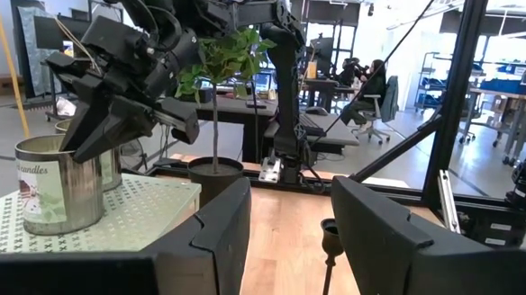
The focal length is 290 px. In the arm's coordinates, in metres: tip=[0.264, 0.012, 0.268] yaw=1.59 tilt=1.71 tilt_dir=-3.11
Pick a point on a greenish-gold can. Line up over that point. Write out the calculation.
Greenish-gold can: at (57, 187)
Going straight down, the gripper lands: below the image
Gap right in the image ~ -0.216 m
Gap up in the image ~ 0.178 m
Image right, in the arm's axes = (cos(yaw), sin(yaw)) = (cos(1.59), sin(1.59)) = (-0.019, 1.000)
Image up, in the arm's axes = (-sin(yaw), cos(yaw)) = (-1.000, -0.019)
Move = gap right * image right + gap up * image up = -0.216 * (-0.019, 1.000) + 0.178 * (-1.000, -0.019) = (-0.174, -0.219) m
Target = tip + move = (0.264, 0.012) + (-0.174, -0.219) = (0.090, -0.207) m
Distance to move = sqrt((-0.174)**2 + (-0.219)**2) = 0.280 m
Lined up to begin with (within 0.02 m)? 0.280 >= 0.02, so no
